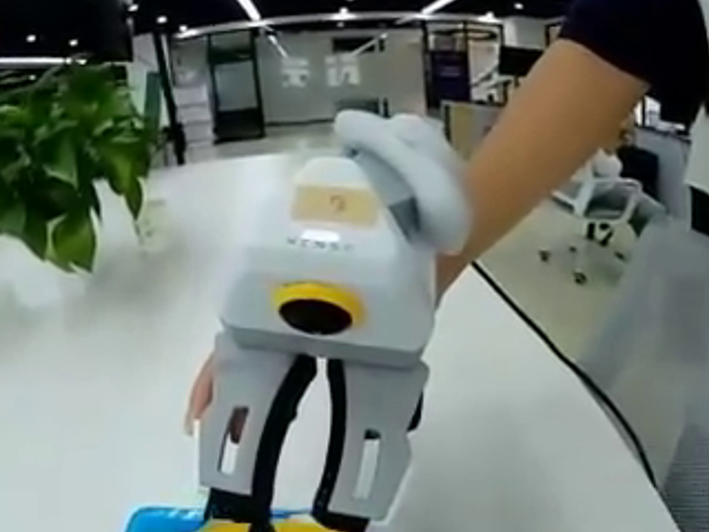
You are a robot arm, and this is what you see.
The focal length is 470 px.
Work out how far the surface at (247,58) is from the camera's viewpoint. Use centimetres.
521.1 centimeters
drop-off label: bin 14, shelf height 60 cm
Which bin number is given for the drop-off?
The drop-off is bin 14.
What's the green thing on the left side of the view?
A leafy plant.
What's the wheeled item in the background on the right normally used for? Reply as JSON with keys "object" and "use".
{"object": "office chair", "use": "sitting at a desk"}
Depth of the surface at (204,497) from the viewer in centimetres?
28.0 centimeters
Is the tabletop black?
No, it's white.
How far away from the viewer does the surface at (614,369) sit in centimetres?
38.0 centimeters
